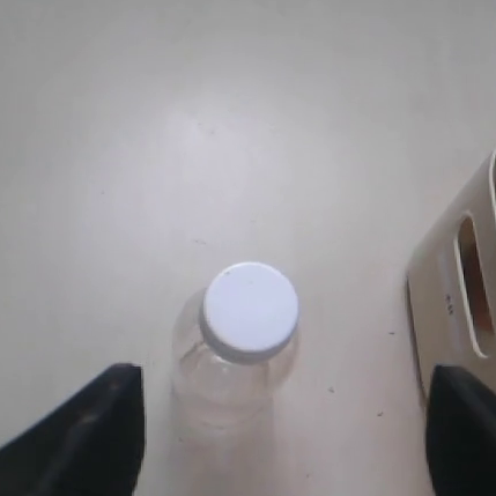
Looking at the gripper, is the bottle off to its left or its right?
Left

The bottle: how far in front of the fingers, along the direction the hand points? Round it.
9 centimeters

